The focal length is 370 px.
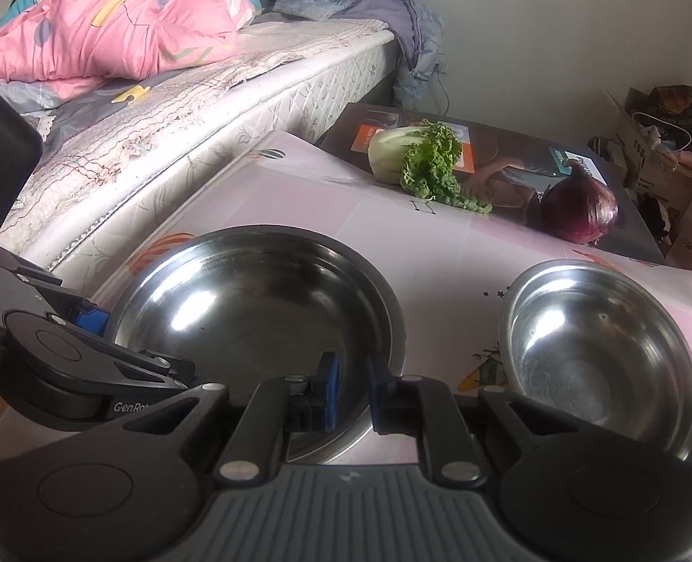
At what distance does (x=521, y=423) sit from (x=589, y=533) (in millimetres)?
33

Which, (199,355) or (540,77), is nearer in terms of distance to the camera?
(199,355)

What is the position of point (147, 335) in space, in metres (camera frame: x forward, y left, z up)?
(0.207, 0.122, -0.034)

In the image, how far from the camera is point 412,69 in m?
1.133

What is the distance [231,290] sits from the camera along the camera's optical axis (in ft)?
0.733

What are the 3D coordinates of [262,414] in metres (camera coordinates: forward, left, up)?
(0.075, 0.018, -0.029)

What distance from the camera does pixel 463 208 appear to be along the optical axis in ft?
1.324

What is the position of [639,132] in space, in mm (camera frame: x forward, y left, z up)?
(1030, -1127, 563)

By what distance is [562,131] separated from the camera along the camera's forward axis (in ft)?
4.464

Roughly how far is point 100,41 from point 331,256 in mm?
585

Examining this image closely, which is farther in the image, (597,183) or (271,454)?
(597,183)

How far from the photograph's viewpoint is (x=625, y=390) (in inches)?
7.97

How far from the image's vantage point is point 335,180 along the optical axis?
42.4 centimetres

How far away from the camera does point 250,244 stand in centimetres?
22.1

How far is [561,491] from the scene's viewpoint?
0.150 feet

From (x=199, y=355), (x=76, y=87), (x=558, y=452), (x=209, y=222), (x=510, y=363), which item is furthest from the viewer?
(x=76, y=87)

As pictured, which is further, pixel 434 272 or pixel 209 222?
pixel 209 222

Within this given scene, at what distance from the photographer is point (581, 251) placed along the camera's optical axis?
332 mm

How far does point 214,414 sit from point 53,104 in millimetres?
745

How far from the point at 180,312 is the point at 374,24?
3.553 feet

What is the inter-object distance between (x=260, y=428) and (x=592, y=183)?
0.437m

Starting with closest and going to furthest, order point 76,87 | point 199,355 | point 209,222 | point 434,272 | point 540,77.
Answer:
1. point 199,355
2. point 434,272
3. point 209,222
4. point 76,87
5. point 540,77

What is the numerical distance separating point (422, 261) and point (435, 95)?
147.7 cm
